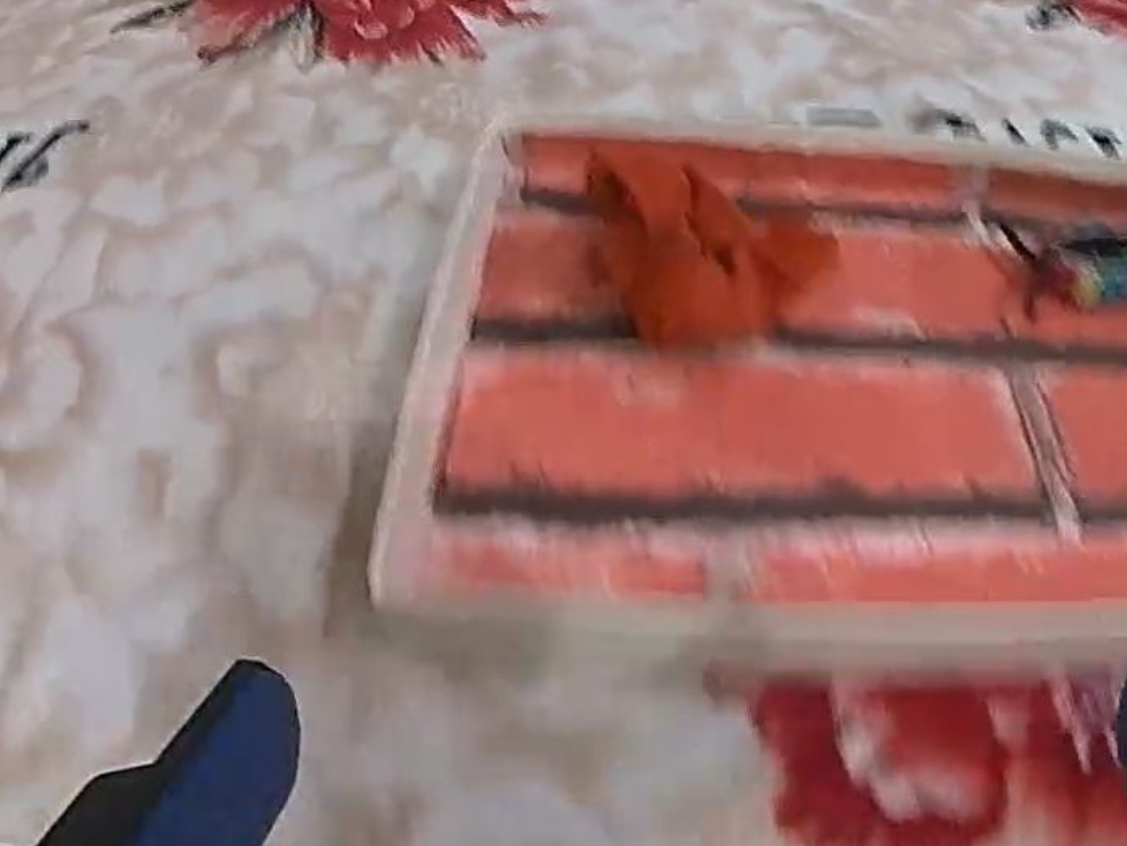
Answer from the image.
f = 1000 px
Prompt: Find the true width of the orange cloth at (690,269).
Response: roughly 8 centimeters

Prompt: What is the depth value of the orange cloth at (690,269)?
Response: 35 centimeters.

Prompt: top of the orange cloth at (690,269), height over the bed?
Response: It reaches 5 centimeters.

